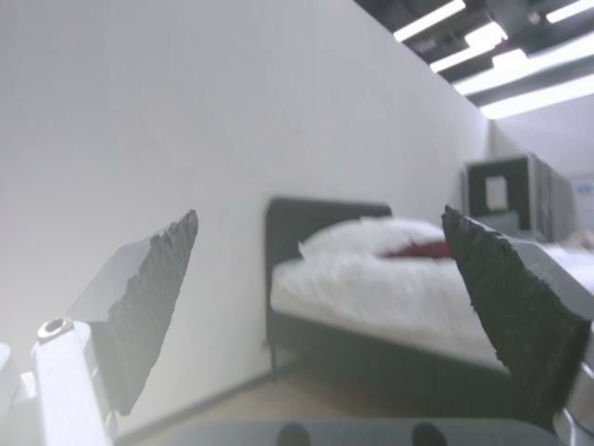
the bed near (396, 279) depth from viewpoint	1.21 m.
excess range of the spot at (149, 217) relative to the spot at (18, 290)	0.31 m.
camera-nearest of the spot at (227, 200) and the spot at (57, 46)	The spot at (57, 46).
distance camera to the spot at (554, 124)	4.41 m.
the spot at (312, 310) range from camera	1.53 m.
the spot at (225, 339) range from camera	1.63 m.
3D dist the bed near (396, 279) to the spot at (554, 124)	4.80 m.
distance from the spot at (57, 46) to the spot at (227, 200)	0.84 m.
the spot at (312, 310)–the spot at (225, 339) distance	0.49 m.
